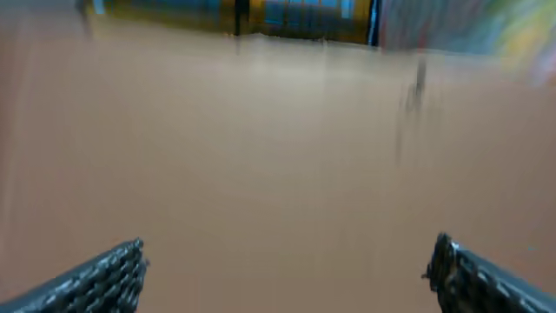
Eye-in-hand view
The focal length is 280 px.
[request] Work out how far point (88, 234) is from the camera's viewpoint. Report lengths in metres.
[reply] 0.595m
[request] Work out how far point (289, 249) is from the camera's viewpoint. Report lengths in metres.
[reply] 0.647m
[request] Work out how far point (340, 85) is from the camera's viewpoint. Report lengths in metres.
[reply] 0.663m
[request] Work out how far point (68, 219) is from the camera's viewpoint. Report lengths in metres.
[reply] 0.590m
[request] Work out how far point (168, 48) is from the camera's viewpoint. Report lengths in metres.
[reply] 0.617m
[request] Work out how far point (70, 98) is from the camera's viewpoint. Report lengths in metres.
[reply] 0.592m
